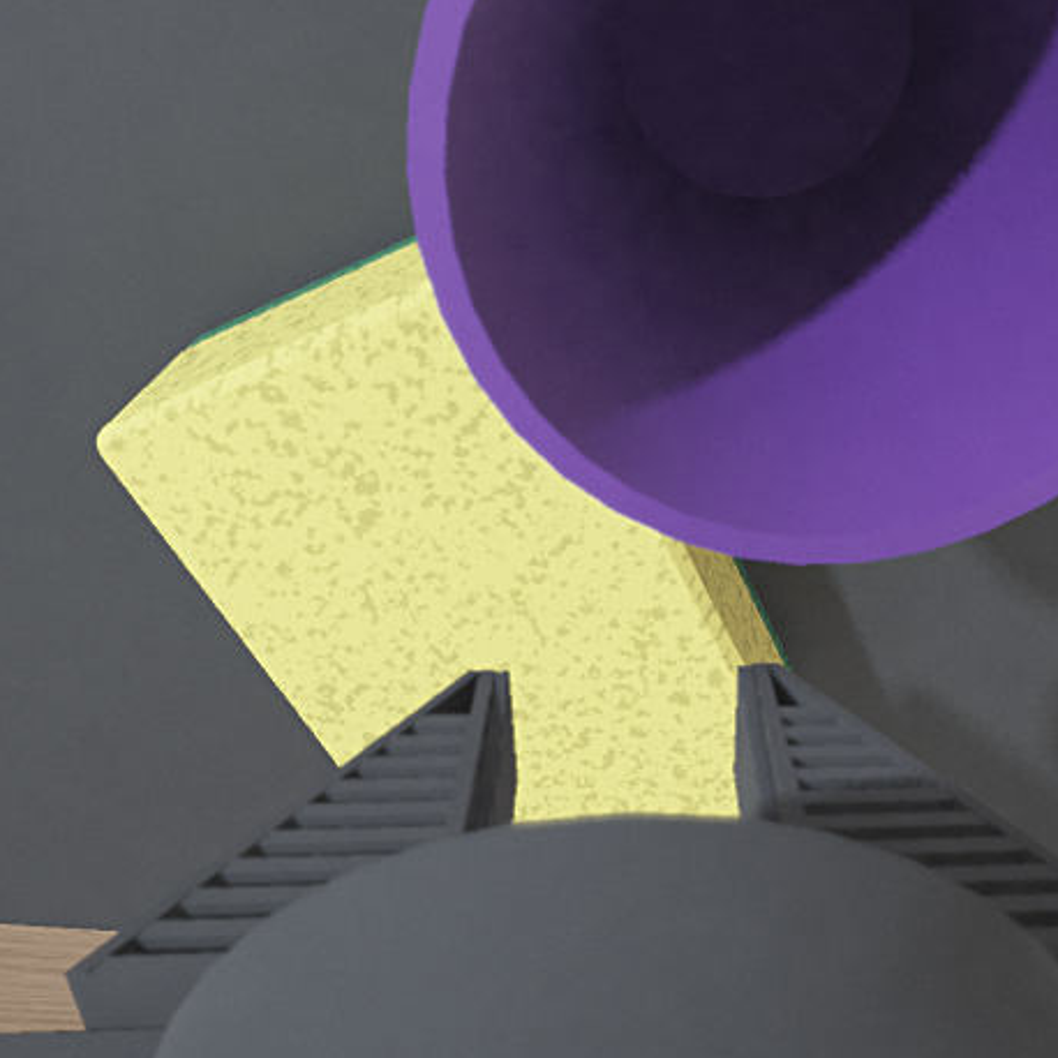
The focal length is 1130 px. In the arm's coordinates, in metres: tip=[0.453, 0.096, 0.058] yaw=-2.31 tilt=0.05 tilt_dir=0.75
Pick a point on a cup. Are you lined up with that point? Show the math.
Cup: at (844, 222)
Going straight down, the gripper lands at: (635, 518)
Gap right in the picture: about 0.030 m
Gap up in the picture: about 0.038 m
Picture right, in the arm's axes = (cos(yaw), sin(yaw)) = (cos(-2.31), sin(-2.31)) = (-0.674, -0.739)
Picture up, in the arm's axes = (-sin(yaw), cos(yaw)) = (0.739, -0.674)
Move = gap right * picture right + gap up * picture up = 0.030 * (-0.674, -0.739) + 0.038 * (0.739, -0.674) = (0.008, -0.048) m
Goal = tip + move = (0.453, 0.096) + (0.008, -0.048) = (0.461, 0.048) m
Length of the move = sqrt(0.008^2 + (-0.048)^2) = 0.049 m
Lined up (within 0.02 m)? 0.049 >= 0.02, so no
